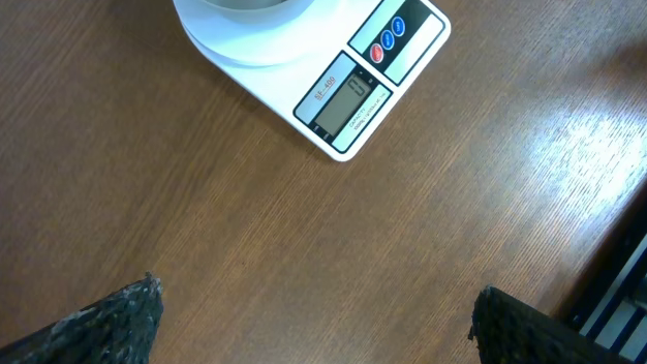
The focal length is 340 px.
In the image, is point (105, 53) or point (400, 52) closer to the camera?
point (400, 52)

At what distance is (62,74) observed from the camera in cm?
30.8

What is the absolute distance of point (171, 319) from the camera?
293 mm

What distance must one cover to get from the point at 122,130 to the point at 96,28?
0.330 ft

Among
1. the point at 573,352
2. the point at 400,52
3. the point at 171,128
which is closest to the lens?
the point at 573,352

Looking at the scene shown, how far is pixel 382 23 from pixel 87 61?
271mm

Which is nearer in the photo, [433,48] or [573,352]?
[573,352]

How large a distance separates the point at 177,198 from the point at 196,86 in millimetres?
102

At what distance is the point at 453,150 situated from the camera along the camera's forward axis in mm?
293

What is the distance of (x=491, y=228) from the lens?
0.29 metres

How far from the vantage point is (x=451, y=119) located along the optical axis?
294mm

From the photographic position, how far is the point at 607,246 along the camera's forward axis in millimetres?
284

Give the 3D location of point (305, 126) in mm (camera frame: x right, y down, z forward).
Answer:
(-15, -46, 277)

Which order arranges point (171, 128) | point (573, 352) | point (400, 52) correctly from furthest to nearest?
1. point (171, 128)
2. point (400, 52)
3. point (573, 352)

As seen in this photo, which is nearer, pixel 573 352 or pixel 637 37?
pixel 573 352

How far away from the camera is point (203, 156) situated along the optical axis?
0.983ft

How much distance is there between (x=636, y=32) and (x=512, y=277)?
240mm

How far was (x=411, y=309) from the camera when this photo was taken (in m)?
0.29

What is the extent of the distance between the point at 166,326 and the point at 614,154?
1.373ft

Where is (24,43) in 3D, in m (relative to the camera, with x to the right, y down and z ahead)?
(-0.280, -0.129, 0.311)

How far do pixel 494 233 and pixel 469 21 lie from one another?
188mm

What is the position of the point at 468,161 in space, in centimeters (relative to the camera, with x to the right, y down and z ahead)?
(12.6, -1.8, 29.2)

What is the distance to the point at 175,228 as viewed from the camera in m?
0.30
